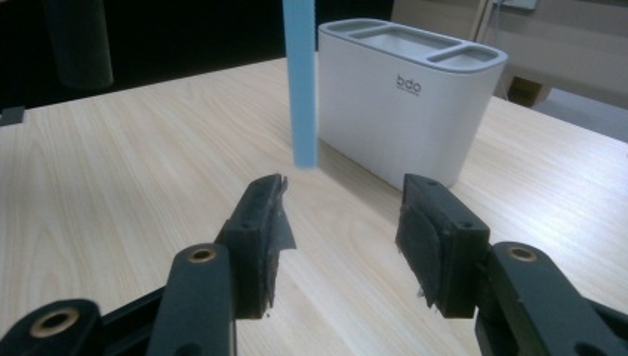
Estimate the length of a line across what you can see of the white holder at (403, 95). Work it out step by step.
Actual span ≈ 13.7 cm
Opposite edges: (380, 177), (416, 28)
Span in pixels = √((416 − 380)² + (177 − 28)²) = 153 px
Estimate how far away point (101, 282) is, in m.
0.203
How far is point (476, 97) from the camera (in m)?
0.225
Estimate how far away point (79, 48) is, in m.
0.155
